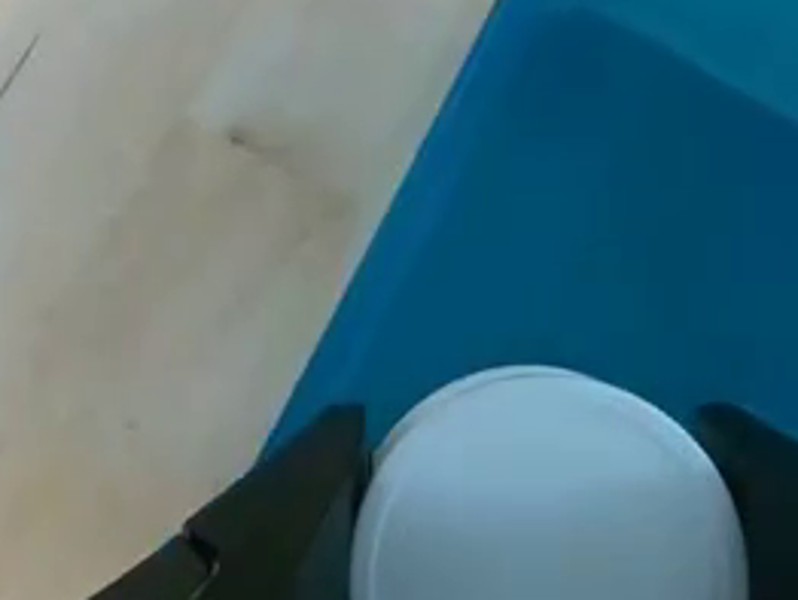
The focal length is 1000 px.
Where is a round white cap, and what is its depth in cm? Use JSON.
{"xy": [546, 589], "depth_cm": 7.7}
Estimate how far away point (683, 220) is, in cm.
23.0
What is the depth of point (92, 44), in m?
0.211
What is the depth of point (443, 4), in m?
0.227
